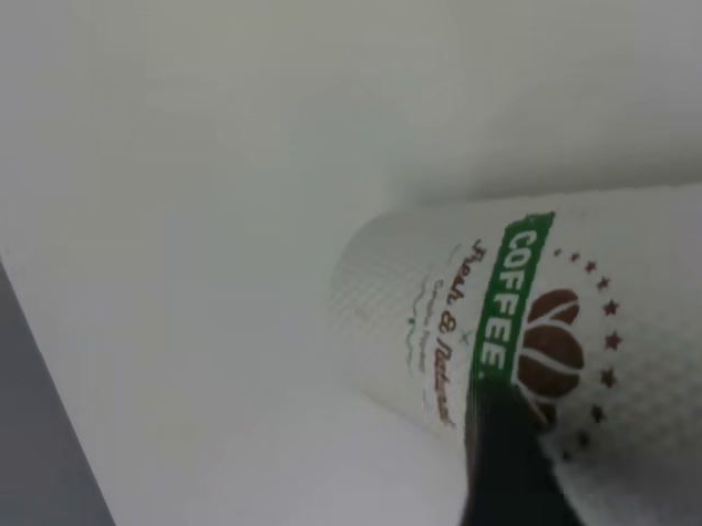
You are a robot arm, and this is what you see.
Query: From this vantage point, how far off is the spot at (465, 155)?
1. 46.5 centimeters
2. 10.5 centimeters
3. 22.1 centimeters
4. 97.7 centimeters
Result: 3
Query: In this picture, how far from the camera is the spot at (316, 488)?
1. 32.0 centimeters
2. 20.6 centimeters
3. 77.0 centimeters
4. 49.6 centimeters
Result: 1
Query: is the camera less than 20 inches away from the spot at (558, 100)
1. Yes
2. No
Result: 1
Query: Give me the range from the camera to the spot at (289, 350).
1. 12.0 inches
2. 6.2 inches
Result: 1
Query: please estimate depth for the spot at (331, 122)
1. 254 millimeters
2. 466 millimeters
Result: 1
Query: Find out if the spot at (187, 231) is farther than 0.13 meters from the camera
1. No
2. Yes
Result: 2
